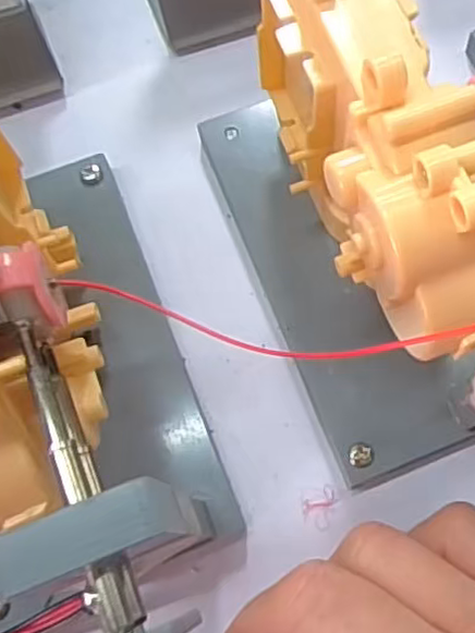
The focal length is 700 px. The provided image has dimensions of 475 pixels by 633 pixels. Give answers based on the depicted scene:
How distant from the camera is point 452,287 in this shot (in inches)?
5.45

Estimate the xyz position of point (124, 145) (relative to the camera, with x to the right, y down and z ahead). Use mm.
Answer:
(-35, -54, 229)

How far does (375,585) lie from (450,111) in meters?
0.099

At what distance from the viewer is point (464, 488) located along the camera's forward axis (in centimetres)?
18.9

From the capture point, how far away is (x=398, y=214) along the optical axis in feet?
0.433

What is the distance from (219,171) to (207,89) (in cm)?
3.6

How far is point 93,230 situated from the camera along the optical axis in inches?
8.46

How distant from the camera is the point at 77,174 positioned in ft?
0.703

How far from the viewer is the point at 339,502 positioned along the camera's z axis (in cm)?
19.0

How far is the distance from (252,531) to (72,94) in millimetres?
150

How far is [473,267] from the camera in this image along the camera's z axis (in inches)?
5.40

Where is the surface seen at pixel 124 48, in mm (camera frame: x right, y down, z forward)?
(-37, -89, 242)

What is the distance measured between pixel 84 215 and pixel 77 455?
104mm

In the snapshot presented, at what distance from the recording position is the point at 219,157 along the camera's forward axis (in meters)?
0.218

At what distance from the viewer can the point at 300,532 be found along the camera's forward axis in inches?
7.39

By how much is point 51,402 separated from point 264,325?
8.8 centimetres

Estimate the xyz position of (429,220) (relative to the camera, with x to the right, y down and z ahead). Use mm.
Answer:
(37, -18, 132)
